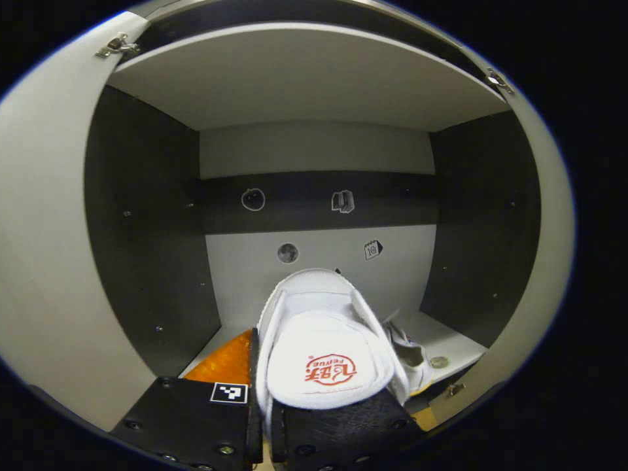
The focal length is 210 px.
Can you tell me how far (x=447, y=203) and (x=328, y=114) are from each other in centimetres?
30.1

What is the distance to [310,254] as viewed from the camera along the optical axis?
38.0 cm

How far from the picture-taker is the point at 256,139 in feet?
1.059

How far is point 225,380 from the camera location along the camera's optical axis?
0.225ft

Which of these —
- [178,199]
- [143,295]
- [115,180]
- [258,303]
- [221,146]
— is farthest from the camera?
[258,303]

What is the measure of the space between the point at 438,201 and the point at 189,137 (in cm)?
50.5

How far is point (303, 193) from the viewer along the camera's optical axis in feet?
1.167

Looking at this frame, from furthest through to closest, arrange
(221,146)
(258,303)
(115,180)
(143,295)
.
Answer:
(258,303) > (221,146) > (143,295) > (115,180)

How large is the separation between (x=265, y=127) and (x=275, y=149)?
5.2 cm

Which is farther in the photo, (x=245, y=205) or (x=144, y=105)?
(x=245, y=205)

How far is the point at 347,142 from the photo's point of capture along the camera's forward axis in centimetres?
34.8

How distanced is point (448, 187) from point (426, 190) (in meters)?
0.053

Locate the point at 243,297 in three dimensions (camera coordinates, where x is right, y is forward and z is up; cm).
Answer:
(-13.6, 38.1, -14.1)

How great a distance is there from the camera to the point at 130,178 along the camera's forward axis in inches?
5.70

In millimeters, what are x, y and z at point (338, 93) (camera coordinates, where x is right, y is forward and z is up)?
(46, 221, 214)

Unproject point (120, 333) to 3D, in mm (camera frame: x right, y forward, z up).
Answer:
(-170, 107, -105)

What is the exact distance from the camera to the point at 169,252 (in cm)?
22.5

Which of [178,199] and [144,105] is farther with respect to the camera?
[178,199]

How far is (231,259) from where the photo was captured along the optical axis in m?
0.362

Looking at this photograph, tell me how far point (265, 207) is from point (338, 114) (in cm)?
22.8

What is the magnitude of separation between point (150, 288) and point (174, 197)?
148mm

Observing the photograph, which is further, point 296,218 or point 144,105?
point 296,218

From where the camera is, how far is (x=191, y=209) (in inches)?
11.58
